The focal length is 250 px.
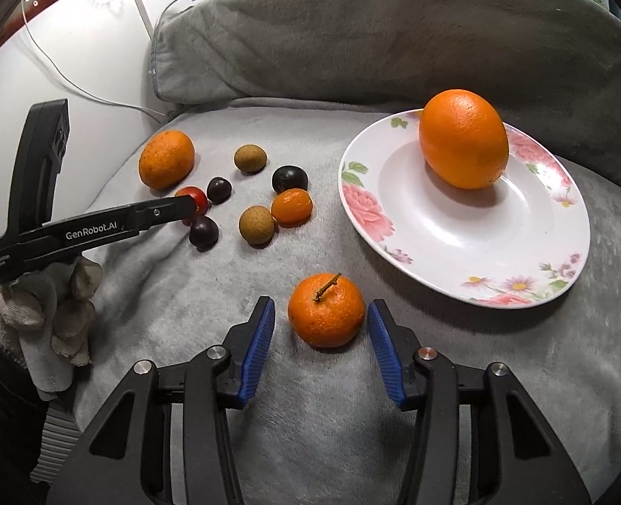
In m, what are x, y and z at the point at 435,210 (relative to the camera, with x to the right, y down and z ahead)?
(0.084, -0.027, 0.154)

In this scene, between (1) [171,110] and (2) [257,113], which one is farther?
(1) [171,110]

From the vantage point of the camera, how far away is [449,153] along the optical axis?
132 mm

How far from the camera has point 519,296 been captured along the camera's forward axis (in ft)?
0.285

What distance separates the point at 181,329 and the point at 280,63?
30.1 centimetres

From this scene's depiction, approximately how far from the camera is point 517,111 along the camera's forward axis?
6.25 inches

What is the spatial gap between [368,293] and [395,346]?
0.057 metres

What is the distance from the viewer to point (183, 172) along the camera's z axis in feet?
0.813

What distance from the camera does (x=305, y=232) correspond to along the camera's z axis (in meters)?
0.172

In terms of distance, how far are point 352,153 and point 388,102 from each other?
0.134m

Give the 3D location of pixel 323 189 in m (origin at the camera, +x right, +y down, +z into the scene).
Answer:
(0.010, -0.048, 0.192)

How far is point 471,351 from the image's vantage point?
0.103 m

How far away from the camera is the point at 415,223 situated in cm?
15.0

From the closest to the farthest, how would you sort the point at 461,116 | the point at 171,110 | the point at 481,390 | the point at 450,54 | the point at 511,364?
the point at 481,390
the point at 511,364
the point at 461,116
the point at 450,54
the point at 171,110

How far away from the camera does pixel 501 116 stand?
17.4 centimetres

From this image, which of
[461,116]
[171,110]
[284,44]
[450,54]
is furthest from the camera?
[171,110]

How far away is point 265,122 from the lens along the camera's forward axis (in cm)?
28.1

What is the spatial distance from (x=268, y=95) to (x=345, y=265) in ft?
0.960

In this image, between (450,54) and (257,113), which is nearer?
(450,54)

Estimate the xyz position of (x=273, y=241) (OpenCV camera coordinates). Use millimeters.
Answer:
(-26, -7, 175)

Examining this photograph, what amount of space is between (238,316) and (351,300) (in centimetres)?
7.3

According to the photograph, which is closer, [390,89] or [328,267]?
[328,267]

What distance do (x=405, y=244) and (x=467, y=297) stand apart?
0.150 feet
